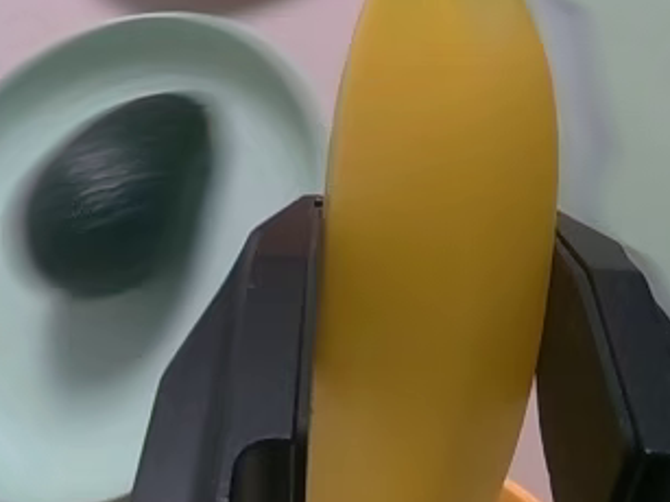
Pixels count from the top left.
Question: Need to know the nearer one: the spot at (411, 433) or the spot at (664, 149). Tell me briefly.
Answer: The nearer one is the spot at (411, 433).

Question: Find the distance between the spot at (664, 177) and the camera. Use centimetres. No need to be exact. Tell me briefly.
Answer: The camera is 27 cm from the spot at (664, 177).

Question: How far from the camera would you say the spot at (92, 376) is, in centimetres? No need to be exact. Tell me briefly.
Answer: Close to 32 cm.

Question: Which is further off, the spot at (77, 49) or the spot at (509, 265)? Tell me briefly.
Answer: The spot at (77, 49) is further away.

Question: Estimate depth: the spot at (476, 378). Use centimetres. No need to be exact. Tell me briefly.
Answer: 11 cm or so.

